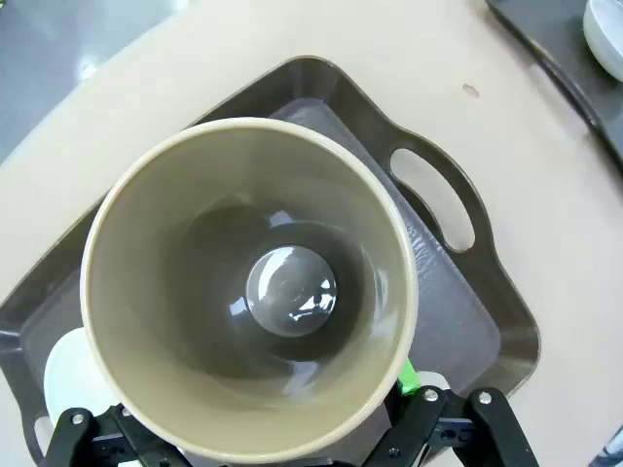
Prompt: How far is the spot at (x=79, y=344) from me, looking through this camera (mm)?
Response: 196 mm

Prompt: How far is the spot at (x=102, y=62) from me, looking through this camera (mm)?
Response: 287 mm

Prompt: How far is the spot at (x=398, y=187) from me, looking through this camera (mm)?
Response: 248 mm

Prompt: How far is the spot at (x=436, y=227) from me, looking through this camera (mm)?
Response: 239 mm

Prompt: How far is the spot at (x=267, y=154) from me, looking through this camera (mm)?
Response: 98 mm

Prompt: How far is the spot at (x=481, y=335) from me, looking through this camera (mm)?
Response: 227 mm

